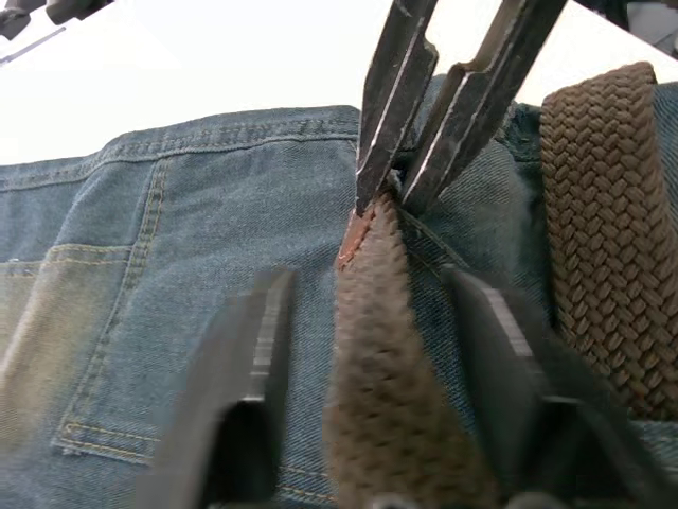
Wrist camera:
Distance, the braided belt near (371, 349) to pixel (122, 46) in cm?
40.6 cm.

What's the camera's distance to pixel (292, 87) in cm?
25.7 cm.

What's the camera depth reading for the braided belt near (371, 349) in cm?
8.2 cm.

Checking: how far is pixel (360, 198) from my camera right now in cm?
12.2 cm.

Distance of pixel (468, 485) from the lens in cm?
6.6 cm.

